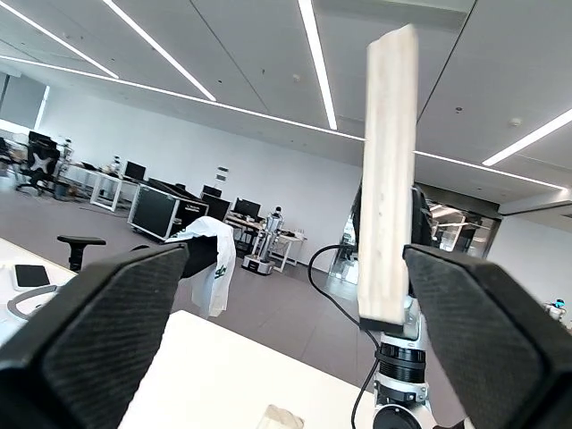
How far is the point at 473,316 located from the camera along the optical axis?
0.202 ft

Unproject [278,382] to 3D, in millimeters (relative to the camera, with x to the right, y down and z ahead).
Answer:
(-33, 364, 664)

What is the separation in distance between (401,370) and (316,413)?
364 mm

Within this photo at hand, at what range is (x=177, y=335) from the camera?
72.6 centimetres

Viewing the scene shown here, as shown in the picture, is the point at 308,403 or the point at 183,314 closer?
the point at 308,403

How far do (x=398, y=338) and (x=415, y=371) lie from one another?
1.74 inches

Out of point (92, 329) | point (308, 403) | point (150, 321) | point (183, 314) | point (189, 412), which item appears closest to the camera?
point (92, 329)

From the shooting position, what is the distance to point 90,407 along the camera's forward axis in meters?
0.053

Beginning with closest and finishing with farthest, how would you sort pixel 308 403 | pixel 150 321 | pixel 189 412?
pixel 150 321, pixel 189 412, pixel 308 403

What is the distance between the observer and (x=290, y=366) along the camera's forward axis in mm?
749

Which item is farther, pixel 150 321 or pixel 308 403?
pixel 308 403

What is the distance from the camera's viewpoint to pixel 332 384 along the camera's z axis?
28.69 inches

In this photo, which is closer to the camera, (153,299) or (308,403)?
(153,299)

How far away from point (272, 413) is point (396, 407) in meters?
0.328

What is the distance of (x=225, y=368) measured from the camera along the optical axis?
0.657 m

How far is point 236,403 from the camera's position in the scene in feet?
1.829

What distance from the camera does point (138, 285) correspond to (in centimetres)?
6.8

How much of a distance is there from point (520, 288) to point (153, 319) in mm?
90

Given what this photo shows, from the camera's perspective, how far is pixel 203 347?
2.334 feet

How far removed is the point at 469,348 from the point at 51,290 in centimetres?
86.5

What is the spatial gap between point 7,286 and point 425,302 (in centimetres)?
99.0

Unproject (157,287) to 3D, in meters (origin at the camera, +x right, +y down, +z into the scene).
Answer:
(-0.038, 0.015, 0.077)

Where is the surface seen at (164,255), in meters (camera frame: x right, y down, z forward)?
(-0.038, 0.006, 0.081)
